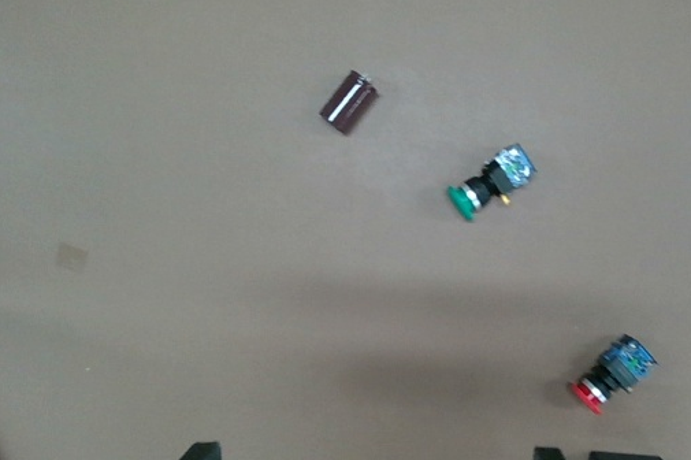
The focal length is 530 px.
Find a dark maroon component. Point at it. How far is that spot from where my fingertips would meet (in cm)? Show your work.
Where the fingertips would meet: pixel (381, 457), depth ≈ 16.4 cm
Dark maroon component: pixel (353, 97), depth ≈ 48.0 cm
Forward = object depth - fingertip depth = 48.0 - 16.4 = 31.6 cm
Right of the fingertips ≈ -4.6 cm
Down from the fingertips ≈ -21.1 cm
Distance = sqrt(forward^2 + right^2 + down^2) = sqrt(31.6^2 + (-4.6)^2 + (-21.1)^2) = 38.3 cm
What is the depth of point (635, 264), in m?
0.520
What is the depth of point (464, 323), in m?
0.531
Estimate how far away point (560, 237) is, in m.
0.518
